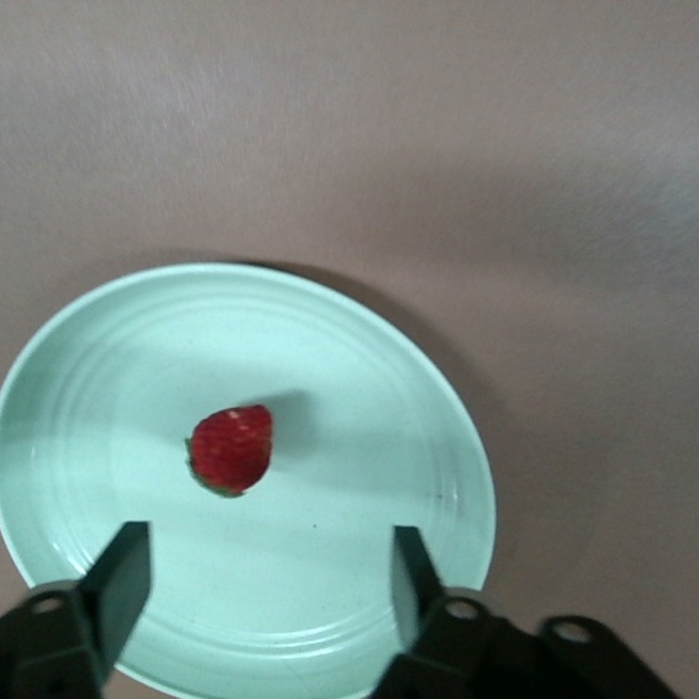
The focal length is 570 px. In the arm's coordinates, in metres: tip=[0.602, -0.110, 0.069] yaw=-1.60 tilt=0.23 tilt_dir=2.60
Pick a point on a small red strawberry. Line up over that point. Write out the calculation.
Small red strawberry: pixel (232, 443)
Spot straight below the gripper: (300, 459)
Error right in the image ≈ -0.019 m
Error up in the image ≈ 0.022 m
Image right, in the arm's axes = (cos(yaw), sin(yaw)) = (cos(-1.60), sin(-1.60)) = (-0.029, -1.000)
Image up, in the arm's axes = (-sin(yaw), cos(yaw)) = (1.000, -0.029)
Move = error right × image right + error up × image up = -0.019 × (-0.029, -1.000) + 0.022 × (1.000, -0.029) = (0.023, 0.018) m
Goal = tip + move = (0.602, -0.110) + (0.023, 0.018) = (0.625, -0.092) m
Distance to move = √(0.023² + 0.018²) = 0.029 m
Lined up before moving (within 0.02 m)? 0.029 ≥ 0.02, so no
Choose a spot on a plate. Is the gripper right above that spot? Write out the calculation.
Plate: pixel (270, 603)
Spot straight below the gripper: (300, 459)
Error right in the image ≈ -0.016 m
Error up in the image ≈ -0.072 m
Image right, in the arm's axes = (cos(yaw), sin(yaw)) = (cos(-1.60), sin(-1.60)) = (-0.029, -1.000)
Image up, in the arm's axes = (-sin(yaw), cos(yaw)) = (1.000, -0.029)
Move = error right × image right + error up × image up = -0.016 × (-0.029, -1.000) + (-0.072) × (1.000, -0.029) = (-0.072, 0.018) m
Goal = tip + move = (0.602, -0.110) + (-0.072, 0.018) = (0.530, -0.092) m
Distance to move = √((-0.072)² + 0.018²) = 0.074 m
Lined up (within 0.02 m)? 0.074 ≥ 0.02, so no
